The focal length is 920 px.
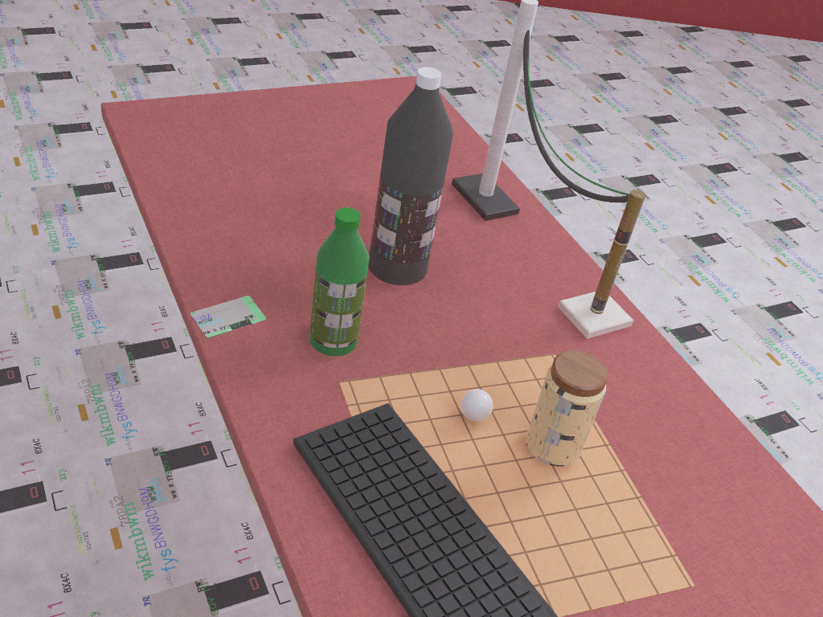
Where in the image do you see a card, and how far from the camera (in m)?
(227, 316), 1.218 m

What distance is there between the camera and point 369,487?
1.019m

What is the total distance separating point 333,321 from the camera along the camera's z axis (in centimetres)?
115.2

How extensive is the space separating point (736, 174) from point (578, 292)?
192.7 centimetres

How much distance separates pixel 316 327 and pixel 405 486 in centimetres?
25.6

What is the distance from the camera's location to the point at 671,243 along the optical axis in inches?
105.67

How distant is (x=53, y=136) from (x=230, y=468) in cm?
133.4

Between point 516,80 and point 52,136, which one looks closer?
point 516,80

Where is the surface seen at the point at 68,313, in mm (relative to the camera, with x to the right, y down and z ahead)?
(-789, 12, 2115)

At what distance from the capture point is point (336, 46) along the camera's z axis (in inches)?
132.24

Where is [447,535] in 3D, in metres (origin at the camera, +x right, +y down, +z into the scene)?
(0.038, 0.243, 0.982)

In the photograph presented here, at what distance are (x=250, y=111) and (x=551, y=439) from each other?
88.1cm

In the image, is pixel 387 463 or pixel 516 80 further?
pixel 516 80

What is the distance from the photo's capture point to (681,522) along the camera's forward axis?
106.3 cm

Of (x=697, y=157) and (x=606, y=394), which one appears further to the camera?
(x=697, y=157)

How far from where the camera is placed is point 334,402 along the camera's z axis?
1.129m

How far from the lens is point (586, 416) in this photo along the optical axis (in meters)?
1.040

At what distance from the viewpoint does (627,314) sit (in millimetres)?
1319
